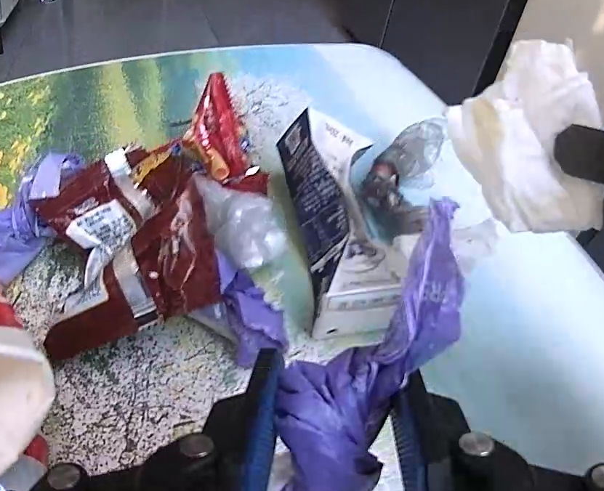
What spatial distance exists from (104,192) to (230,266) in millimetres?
90

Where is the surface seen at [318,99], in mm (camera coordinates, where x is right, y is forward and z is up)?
(13, 374, 127)

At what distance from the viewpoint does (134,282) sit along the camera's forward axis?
17.7 cm

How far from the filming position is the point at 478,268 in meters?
0.265

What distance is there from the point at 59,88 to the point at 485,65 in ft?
3.437

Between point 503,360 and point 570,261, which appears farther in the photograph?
point 570,261

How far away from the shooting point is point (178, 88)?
0.357 metres

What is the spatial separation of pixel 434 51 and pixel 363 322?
1256 millimetres

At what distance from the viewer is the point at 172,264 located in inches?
7.06

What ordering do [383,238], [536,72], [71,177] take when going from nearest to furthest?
[536,72] < [71,177] < [383,238]

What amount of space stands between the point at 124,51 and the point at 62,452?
1.565 m

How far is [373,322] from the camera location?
21.3 cm

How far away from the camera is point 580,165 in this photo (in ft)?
0.384

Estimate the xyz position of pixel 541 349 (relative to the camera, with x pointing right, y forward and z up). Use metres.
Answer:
(0.138, 0.228, -0.061)

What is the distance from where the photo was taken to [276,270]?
24.3 cm

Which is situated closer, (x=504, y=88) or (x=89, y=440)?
(x=504, y=88)

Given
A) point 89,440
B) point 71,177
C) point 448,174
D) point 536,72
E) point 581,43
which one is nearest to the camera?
point 536,72

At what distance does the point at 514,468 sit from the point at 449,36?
4.331ft

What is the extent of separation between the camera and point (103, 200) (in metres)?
0.224

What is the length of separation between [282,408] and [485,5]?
120.9 cm

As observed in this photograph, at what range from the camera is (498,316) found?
0.241 metres

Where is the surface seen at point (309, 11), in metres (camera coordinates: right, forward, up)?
(0.022, 1.938, 1.124)
